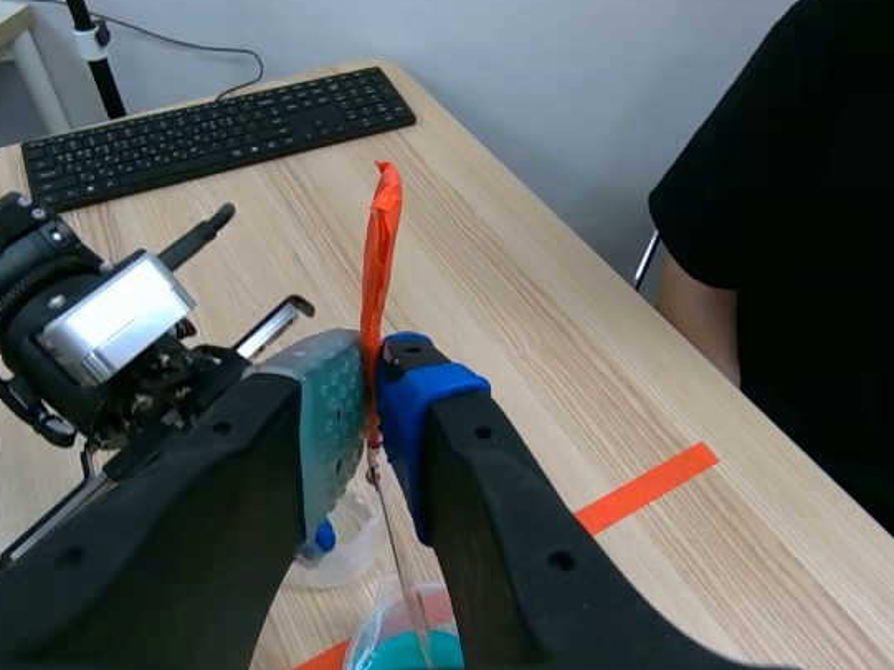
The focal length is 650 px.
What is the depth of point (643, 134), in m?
0.863
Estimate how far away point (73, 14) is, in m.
0.717
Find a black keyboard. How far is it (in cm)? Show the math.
Position in the image: (210, 124)
Endpoints: (28, 181), (398, 94)
Span in the image = √((398 - 28)² + (181 - 94)²) = 380 px
Physical span ≈ 41.8 cm
Depth = focal length × physical span / span in the image = 650 × 41.8 / 380 = 71.5 cm
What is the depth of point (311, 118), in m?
0.750
